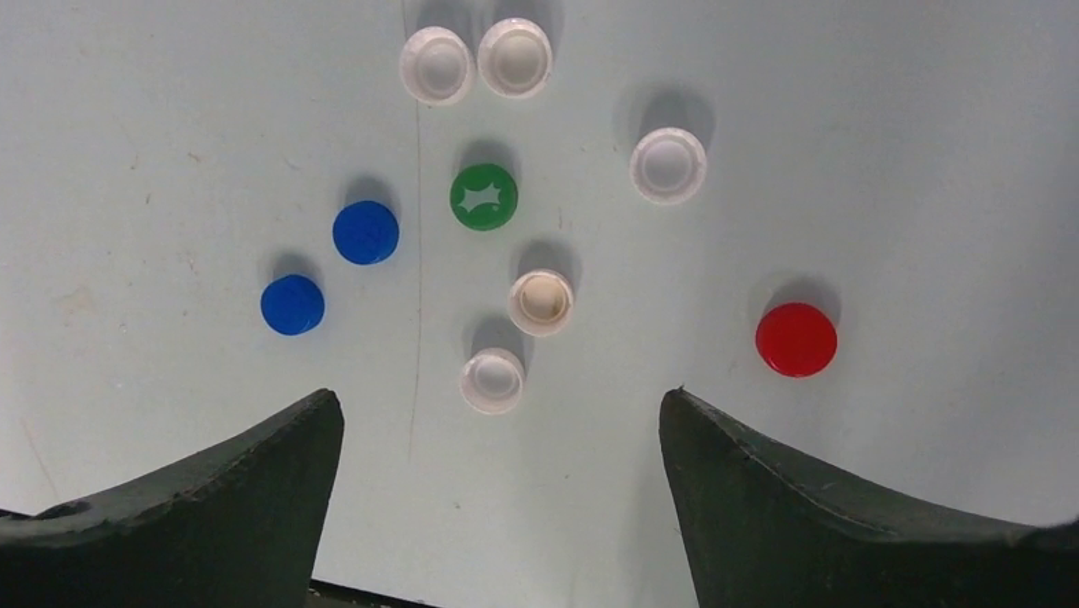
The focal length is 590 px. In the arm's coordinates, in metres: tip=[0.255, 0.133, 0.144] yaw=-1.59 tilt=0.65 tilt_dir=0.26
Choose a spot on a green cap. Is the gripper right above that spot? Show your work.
Green cap: at (481, 198)
Spot straight below the gripper: (562, 294)
Gap right in the picture ≈ -0.036 m
Gap up in the picture ≈ 0.044 m
Picture right, in the arm's axes = (cos(yaw), sin(yaw)) = (cos(-1.59), sin(-1.59)) = (-0.019, -1.000)
Picture up, in the arm's axes = (-sin(yaw), cos(yaw)) = (1.000, -0.019)
Move = gap right × picture right + gap up × picture up = -0.036 × (-0.019, -1.000) + 0.044 × (1.000, -0.019) = (0.045, 0.035) m
Target = tip + move = (0.255, 0.133) + (0.045, 0.035) = (0.300, 0.168) m
Length of the move = √(0.045² + 0.035²) = 0.057 m
Lined up (within 0.02 m)? 0.057 ≥ 0.02, so no
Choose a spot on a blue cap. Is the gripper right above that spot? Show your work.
Blue cap: at (364, 223)
Spot straight below the gripper: (562, 294)
Gap right in the picture ≈ -0.094 m
Gap up in the picture ≈ 0.033 m
Picture right, in the arm's axes = (cos(yaw), sin(yaw)) = (cos(-1.59), sin(-1.59)) = (-0.019, -1.000)
Picture up, in the arm's axes = (-sin(yaw), cos(yaw)) = (1.000, -0.019)
Move = gap right × picture right + gap up × picture up = -0.094 × (-0.019, -1.000) + 0.033 × (1.000, -0.019) = (0.035, 0.093) m
Target = tip + move = (0.255, 0.133) + (0.035, 0.093) = (0.290, 0.226) m
Length of the move = √(0.035² + 0.093²) = 0.099 m
Lined up (within 0.02 m)? 0.099 ≥ 0.02, so no
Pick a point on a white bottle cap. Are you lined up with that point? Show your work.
White bottle cap: at (437, 68)
Spot straight below the gripper: (562, 294)
Gap right in the picture ≈ -0.056 m
Gap up in the picture ≈ 0.101 m
Picture right, in the arm's axes = (cos(yaw), sin(yaw)) = (cos(-1.59), sin(-1.59)) = (-0.019, -1.000)
Picture up, in the arm's axes = (-sin(yaw), cos(yaw)) = (1.000, -0.019)
Move = gap right × picture right + gap up × picture up = -0.056 × (-0.019, -1.000) + 0.101 × (1.000, -0.019) = (0.102, 0.054) m
Target = tip + move = (0.255, 0.133) + (0.102, 0.054) = (0.357, 0.187) m
Length of the move = √(0.102² + 0.054²) = 0.115 m
Lined up (within 0.02 m)? 0.115 ≥ 0.02, so no
